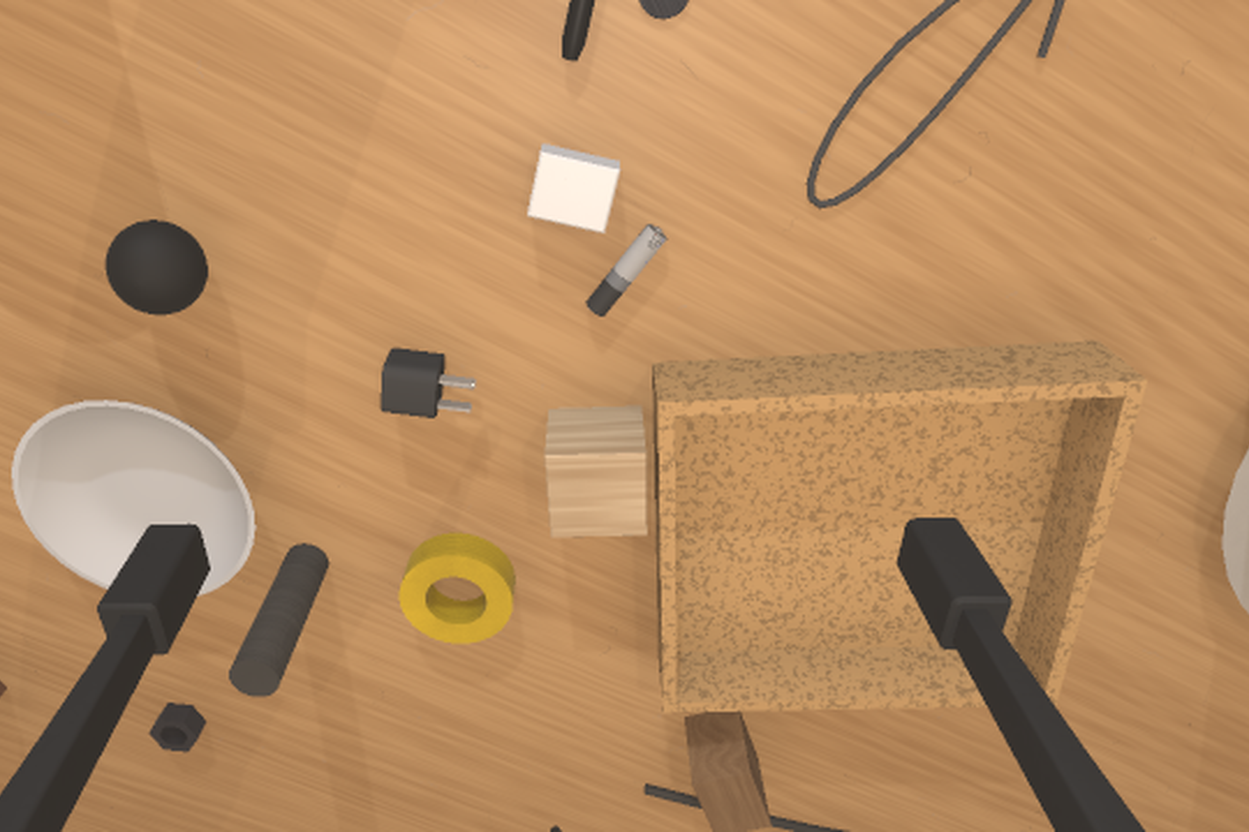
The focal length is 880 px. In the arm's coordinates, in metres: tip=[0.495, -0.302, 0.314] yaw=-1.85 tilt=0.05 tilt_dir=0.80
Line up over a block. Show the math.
Block: at (574, 188)
Going straight down, the gripper lands at: (580, 126)
Gap right in the image ≈ -0.002 m
Gap up in the image ≈ -0.020 m
Image right, in the arm's axes = (cos(yaw), sin(yaw)) = (cos(-1.85), sin(-1.85)) = (-0.276, -0.961)
Image up, in the arm's axes = (-sin(yaw), cos(yaw)) = (0.961, -0.276)
Move = gap right × image right + gap up × image up = -0.002 × (-0.276, -0.961) + (-0.020) × (0.961, -0.276) = (-0.019, 0.007) m
Target = tip + move = (0.495, -0.302) + (-0.019, 0.007) = (0.476, -0.295) m
Length of the move = √((-0.019)² + 0.007²) = 0.02025 m
Lined up before the move (within 0.02 m)? 0.02025 ≥ 0.02, so no
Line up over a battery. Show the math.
Battery: at (625, 269)
Going straight down, the gripper lands at: (580, 126)
Gap right in the image ≈ 0.019 m
Gap up in the image ≈ -0.056 m
Image right, in the arm's axes = (cos(yaw), sin(yaw)) = (cos(-1.85), sin(-1.85)) = (-0.276, -0.961)
Image up, in the arm's axes = (-sin(yaw), cos(yaw)) = (0.961, -0.276)
Move = gap right × image right + gap up × image up = 0.019 × (-0.276, -0.961) + (-0.056) × (0.961, -0.276) = (-0.059, -0.003) m
Target = tip + move = (0.495, -0.302) + (-0.059, -0.003) = (0.436, -0.305) m
Length of the move = √((-0.059)² + (-0.003)²) = 0.059 m
Lined up before the move (within 0.02 m)? 0.059 ≥ 0.02, so no
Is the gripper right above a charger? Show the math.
Charger: at (419, 384)
Going straight down, the gripper lands at: (580, 126)
Gap right in the image ≈ -0.070 m
Gap up in the image ≈ -0.104 m
Image right, in the arm's axes = (cos(yaw), sin(yaw)) = (cos(-1.85), sin(-1.85)) = (-0.276, -0.961)
Image up, in the arm's axes = (-sin(yaw), cos(yaw)) = (0.961, -0.276)
Move = gap right × image right + gap up × image up = -0.070 × (-0.276, -0.961) + (-0.104) × (0.961, -0.276) = (-0.081, 0.096) m
Target = tip + move = (0.495, -0.302) + (-0.081, 0.096) = (0.414, -0.206) m
Length of the move = √((-0.081)² + 0.096²) = 0.126 m
Lined up (within 0.02 m)? 0.126 ≥ 0.02, so no
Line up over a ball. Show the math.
Ball: at (156, 266)
Going straight down, the gripper lands at: (580, 126)
Gap right in the image ≈ -0.171 m
Gap up in the image ≈ -0.047 m
Image right, in the arm's axes = (cos(yaw), sin(yaw)) = (cos(-1.85), sin(-1.85)) = (-0.276, -0.961)
Image up, in the arm's axes = (-sin(yaw), cos(yaw)) = (0.961, -0.276)
Move = gap right × image right + gap up × image up = -0.171 × (-0.276, -0.961) + (-0.047) × (0.961, -0.276) = (0.002, 0.177) m
Target = tip + move = (0.495, -0.302) + (0.002, 0.177) = (0.497, -0.125) m
Length of the move = √(0.002² + 0.177²) = 0.177 m
Lined up before the move (within 0.02 m)? 0.177 ≥ 0.02, so no
